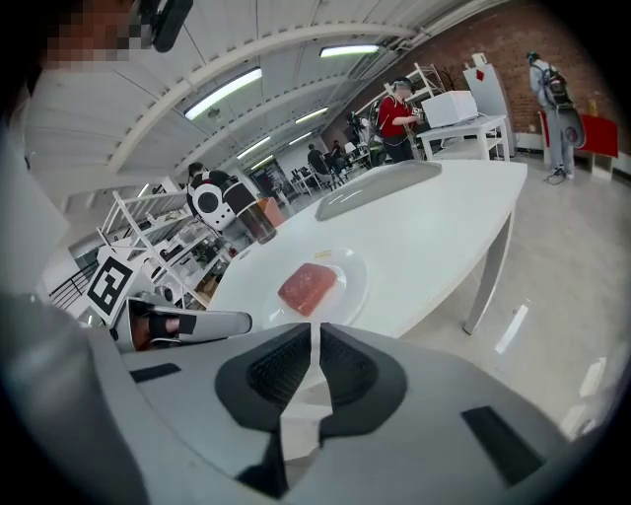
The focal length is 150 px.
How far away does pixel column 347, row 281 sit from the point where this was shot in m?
roughly 0.169 metres
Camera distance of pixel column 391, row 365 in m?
roughly 0.052 metres
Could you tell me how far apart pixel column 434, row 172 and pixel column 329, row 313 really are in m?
roughly 0.393 metres
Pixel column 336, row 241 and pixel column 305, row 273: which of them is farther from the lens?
pixel column 336, row 241
